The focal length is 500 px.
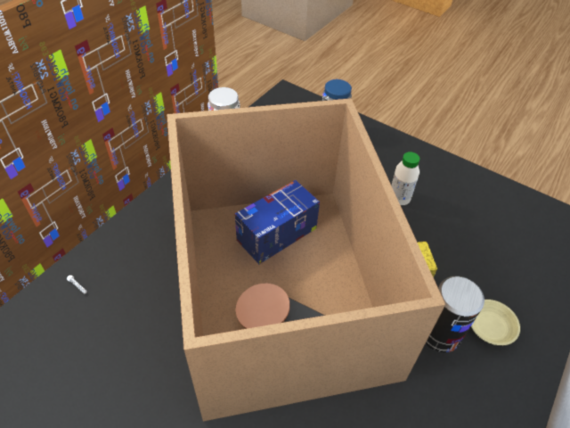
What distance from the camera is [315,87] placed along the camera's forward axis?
240.7 centimetres

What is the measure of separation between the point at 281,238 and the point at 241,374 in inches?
11.86

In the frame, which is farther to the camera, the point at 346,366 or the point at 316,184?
the point at 316,184

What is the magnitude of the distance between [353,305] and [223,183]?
0.32 meters

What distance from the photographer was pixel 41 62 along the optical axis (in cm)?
93.2

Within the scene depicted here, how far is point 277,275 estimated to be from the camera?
86.2 cm

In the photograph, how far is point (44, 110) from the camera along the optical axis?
98.3cm

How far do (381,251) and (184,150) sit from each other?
361 millimetres

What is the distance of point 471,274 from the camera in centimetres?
87.9

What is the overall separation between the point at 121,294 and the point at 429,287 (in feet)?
1.64

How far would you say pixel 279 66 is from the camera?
2.51 meters

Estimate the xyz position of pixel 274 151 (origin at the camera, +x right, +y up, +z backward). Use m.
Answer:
(-0.018, 0.109, -0.878)

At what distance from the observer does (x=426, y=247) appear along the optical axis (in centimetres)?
86.6

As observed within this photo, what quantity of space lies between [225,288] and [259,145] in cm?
24.7

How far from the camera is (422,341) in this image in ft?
2.13

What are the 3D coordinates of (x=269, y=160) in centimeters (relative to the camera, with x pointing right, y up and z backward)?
(-2.7, 9.5, -89.2)

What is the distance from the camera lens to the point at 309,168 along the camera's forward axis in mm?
928

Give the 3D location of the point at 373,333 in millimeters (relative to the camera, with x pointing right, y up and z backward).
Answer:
(107, -144, -604)

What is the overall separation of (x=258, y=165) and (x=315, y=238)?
167 millimetres
